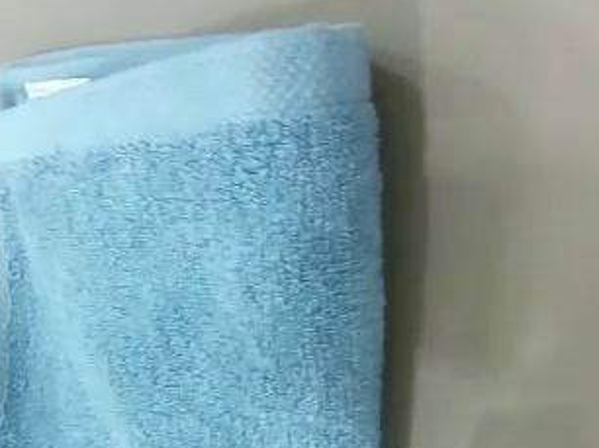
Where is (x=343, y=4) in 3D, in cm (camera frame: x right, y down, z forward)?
(1.2, -5.5, 17.3)

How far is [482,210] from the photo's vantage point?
15.5 cm

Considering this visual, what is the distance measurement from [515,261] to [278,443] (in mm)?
71

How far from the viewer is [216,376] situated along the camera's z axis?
0.564ft

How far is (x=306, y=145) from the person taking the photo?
148 mm

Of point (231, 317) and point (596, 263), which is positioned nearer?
point (596, 263)

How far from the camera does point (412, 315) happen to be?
0.547ft

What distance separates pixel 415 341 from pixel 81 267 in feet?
0.324

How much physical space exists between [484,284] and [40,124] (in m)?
0.137

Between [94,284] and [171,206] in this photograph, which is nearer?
[171,206]

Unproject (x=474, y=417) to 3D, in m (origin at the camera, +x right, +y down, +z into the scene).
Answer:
(0.042, 0.044, 0.157)

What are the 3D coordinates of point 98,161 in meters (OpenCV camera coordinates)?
(-0.055, -0.018, 0.190)

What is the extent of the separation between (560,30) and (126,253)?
0.121 meters

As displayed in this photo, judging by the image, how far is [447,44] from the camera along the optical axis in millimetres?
158

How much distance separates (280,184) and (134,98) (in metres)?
0.049

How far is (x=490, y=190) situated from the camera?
15.4 centimetres

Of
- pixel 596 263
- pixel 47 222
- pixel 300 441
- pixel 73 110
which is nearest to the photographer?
pixel 596 263

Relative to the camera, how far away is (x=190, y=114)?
16.3cm

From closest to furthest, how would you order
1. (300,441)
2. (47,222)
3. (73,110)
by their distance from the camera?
(300,441), (73,110), (47,222)

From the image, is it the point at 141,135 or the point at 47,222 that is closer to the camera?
the point at 141,135

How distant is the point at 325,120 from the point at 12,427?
17.5 cm

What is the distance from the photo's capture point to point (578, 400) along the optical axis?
143mm

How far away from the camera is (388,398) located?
17.1 cm
